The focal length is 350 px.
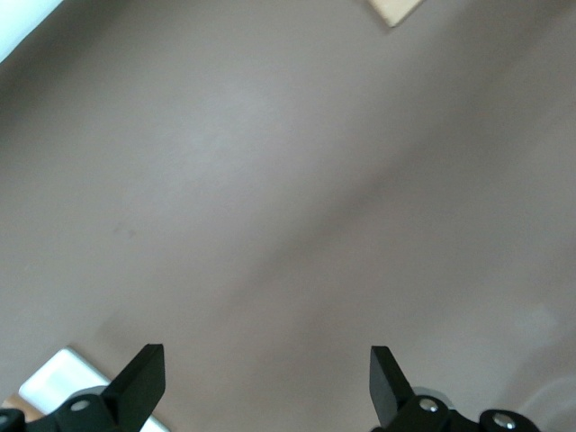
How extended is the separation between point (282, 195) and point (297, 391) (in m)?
0.346

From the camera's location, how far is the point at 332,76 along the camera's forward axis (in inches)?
20.64

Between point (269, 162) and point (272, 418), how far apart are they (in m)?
0.448

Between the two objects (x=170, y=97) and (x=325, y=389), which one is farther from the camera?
(x=325, y=389)

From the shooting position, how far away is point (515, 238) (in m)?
0.590

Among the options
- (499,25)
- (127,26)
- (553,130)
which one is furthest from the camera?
(553,130)

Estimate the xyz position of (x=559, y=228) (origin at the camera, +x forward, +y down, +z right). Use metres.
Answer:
(0.593, 0.014, 0.461)

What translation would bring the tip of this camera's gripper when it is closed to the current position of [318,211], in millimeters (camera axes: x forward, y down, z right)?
(393, -76, 54)

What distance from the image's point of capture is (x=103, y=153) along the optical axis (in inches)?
20.42

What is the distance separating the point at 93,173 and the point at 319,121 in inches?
13.86

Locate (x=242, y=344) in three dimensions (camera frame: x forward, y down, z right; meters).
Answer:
(0.586, 0.209, -0.081)

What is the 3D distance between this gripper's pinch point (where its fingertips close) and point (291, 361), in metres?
0.470

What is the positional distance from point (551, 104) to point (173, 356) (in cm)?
74.4

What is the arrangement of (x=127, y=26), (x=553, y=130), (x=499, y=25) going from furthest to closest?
(x=553, y=130) → (x=499, y=25) → (x=127, y=26)

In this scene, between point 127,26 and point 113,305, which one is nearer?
point 127,26

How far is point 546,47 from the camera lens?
1.775ft

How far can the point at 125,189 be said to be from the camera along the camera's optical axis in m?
0.530

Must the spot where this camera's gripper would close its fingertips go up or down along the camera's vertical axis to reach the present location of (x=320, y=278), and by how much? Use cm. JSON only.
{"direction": "down", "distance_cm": 3.5}

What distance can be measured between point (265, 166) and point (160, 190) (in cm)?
16.4

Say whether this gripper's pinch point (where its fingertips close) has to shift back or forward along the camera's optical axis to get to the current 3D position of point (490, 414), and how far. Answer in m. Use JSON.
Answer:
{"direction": "back", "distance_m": 0.066}

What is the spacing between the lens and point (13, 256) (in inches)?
21.01

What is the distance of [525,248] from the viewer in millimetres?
595

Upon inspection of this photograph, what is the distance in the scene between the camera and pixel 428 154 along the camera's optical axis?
55.5 centimetres

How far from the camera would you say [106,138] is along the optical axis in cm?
51.5

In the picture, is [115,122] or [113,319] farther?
[113,319]

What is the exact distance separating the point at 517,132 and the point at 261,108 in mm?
415

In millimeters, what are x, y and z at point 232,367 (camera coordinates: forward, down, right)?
(592, 252, -99)
